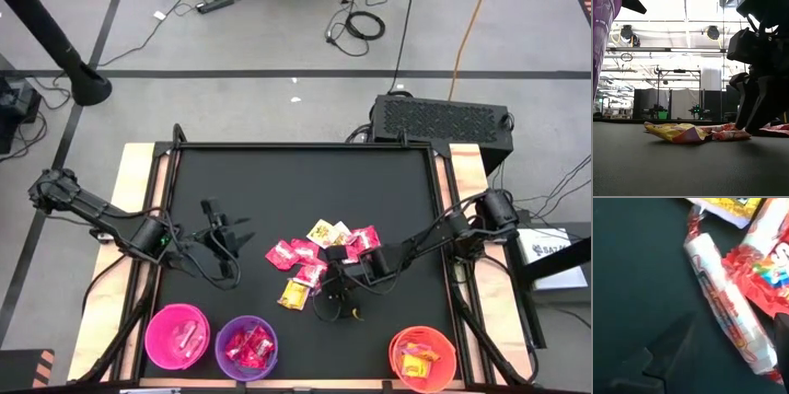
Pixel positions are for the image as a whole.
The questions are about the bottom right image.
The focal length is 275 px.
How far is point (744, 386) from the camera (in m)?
0.114
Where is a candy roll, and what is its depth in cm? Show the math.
Position in the image: (728, 306)
Edges: (688, 220), (765, 374)
Span in the image = sqrt((765 - 688)^2 + (374 - 220)^2) = 172 px
True span: about 7.4 cm
Depth = focal length * true span / span in the image = 275 * 7.4 / 172 = 11.8 cm
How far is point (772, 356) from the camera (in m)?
0.106
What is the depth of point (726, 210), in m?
0.124
